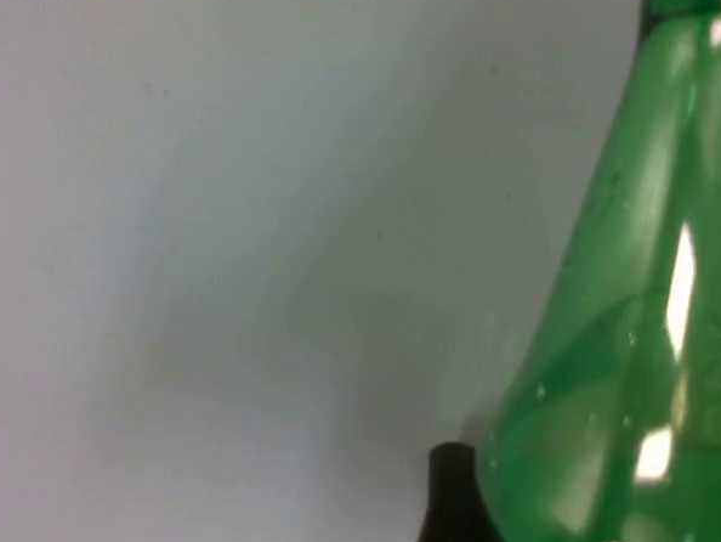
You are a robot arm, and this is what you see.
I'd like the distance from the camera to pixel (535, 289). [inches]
Around 4.8 in.
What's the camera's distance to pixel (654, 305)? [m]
Around 0.123 m.
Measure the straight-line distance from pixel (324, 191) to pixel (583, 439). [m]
Around 0.061 m.
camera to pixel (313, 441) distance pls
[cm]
Around 12.6 cm.
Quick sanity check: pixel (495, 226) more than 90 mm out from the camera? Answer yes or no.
Yes.
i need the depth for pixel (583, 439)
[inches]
Around 5.0 in.
